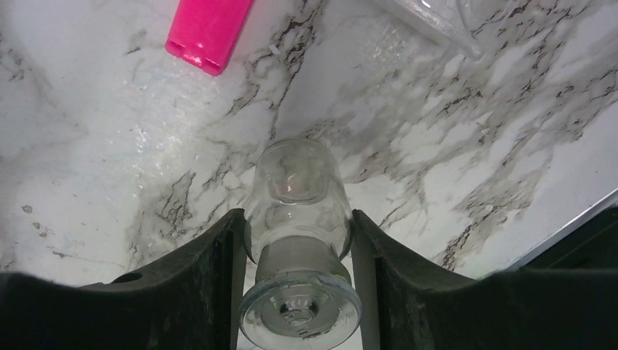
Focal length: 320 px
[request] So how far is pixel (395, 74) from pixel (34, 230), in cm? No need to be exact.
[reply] The distance of pixel (395, 74) from pixel (34, 230) is about 23 cm.
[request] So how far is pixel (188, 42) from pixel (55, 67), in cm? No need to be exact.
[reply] The distance of pixel (188, 42) from pixel (55, 67) is about 7 cm.
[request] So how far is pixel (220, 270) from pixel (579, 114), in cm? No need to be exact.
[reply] The distance of pixel (220, 270) from pixel (579, 114) is about 19 cm.
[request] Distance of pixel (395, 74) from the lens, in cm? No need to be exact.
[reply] Pixel (395, 74) appears at a camera distance of 15 cm.
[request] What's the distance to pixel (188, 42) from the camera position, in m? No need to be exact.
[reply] Seen from the camera, pixel (188, 42) lies at a depth of 0.13 m.
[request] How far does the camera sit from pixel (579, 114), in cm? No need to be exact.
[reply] The estimated depth of pixel (579, 114) from the camera is 16 cm.
